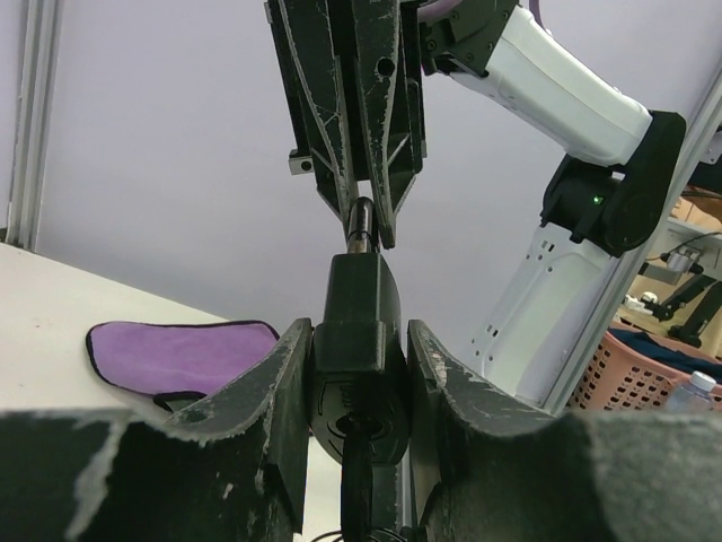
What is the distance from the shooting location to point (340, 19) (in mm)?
199

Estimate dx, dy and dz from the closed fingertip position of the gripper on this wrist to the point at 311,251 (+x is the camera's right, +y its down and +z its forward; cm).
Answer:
(-9.8, -5.3, 63.7)

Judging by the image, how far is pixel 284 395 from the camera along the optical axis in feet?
0.278

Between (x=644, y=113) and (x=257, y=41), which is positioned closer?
(x=644, y=113)

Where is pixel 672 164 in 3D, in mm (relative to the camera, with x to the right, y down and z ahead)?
(277, -96, 396)

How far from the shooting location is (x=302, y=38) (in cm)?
19.7

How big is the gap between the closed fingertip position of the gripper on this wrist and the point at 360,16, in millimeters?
139

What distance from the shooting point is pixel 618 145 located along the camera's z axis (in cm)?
38.7

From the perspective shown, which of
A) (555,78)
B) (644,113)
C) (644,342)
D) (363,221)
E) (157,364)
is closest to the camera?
(363,221)

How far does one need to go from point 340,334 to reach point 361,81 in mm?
127

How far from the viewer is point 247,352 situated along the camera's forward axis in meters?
0.661

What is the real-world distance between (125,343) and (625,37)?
33.16 inches

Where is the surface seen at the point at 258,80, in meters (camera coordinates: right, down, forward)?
(-0.177, -0.306, 0.709)

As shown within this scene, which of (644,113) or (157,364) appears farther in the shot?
(157,364)

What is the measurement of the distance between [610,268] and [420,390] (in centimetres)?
79.7

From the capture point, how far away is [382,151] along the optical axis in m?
0.193

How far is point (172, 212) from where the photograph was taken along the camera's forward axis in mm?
782

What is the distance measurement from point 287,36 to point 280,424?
0.196m

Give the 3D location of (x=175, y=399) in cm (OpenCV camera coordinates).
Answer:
(-20.8, 13.9, 47.1)

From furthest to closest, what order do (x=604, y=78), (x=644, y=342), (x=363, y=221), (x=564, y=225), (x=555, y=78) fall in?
(x=644, y=342) → (x=604, y=78) → (x=564, y=225) → (x=555, y=78) → (x=363, y=221)

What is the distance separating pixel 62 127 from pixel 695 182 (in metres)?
1.135

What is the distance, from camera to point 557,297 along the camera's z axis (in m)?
0.441

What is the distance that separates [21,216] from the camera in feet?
2.563

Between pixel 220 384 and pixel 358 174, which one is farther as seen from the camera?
pixel 220 384

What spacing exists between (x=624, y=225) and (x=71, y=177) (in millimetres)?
858

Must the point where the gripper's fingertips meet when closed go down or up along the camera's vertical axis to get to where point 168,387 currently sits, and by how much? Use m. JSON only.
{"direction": "down", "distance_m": 0.117}

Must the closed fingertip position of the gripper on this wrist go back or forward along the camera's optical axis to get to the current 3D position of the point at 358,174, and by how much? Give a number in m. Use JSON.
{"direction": "forward", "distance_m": 0.050}
